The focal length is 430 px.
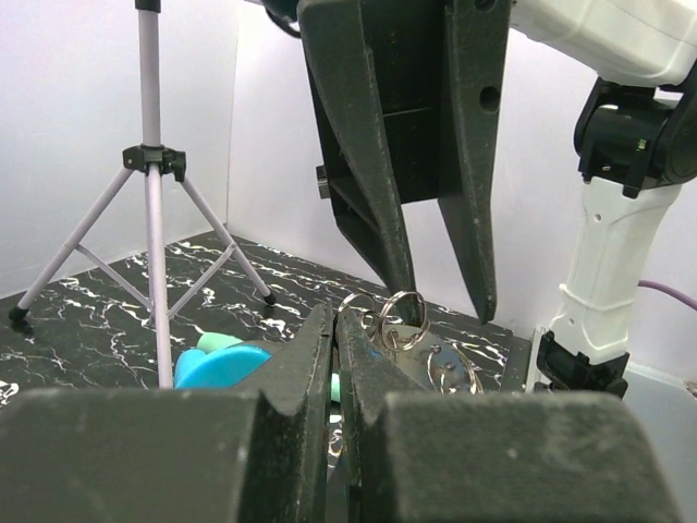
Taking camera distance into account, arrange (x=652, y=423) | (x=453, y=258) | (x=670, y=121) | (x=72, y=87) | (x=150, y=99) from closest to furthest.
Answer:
(x=670, y=121)
(x=150, y=99)
(x=652, y=423)
(x=72, y=87)
(x=453, y=258)

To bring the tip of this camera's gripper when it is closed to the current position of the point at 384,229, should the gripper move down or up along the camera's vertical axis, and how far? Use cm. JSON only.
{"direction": "up", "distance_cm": 3.1}

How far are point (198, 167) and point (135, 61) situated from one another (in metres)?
0.259

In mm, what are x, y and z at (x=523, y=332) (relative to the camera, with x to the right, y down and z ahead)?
(348, 129, 808)

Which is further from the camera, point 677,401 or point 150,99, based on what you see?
point 677,401

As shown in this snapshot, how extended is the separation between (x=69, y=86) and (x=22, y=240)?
243 millimetres

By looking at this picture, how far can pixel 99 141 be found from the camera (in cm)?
70.0

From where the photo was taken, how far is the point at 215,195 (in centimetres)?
100.9

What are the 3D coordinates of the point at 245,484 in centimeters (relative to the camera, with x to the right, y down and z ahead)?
(-0.7, 1.5, 3.0)

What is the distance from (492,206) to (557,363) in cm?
35.7

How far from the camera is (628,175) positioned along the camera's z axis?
0.359 m

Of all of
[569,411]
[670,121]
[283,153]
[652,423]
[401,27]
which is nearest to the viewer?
[569,411]

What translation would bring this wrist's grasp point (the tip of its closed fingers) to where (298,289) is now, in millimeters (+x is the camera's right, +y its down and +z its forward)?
(-77, 28, 661)

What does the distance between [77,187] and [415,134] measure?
69.1 centimetres

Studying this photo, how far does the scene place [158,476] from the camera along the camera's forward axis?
0.098ft

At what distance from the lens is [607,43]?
0.298 meters

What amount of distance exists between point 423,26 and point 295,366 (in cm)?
13.8

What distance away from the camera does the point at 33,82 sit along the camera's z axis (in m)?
0.590

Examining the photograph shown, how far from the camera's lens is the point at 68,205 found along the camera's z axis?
0.689m

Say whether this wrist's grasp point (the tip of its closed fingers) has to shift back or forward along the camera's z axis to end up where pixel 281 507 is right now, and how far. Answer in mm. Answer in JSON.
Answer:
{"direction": "back", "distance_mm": 104}

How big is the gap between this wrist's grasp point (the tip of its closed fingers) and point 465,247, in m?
0.058

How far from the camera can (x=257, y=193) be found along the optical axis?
99.8 centimetres

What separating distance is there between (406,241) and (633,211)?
0.319m

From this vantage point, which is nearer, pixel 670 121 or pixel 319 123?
pixel 319 123

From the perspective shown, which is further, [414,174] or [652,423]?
[652,423]

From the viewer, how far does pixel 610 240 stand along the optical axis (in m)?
0.395

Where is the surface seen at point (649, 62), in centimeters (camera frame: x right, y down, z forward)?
(23.0, -15.0, 31.3)
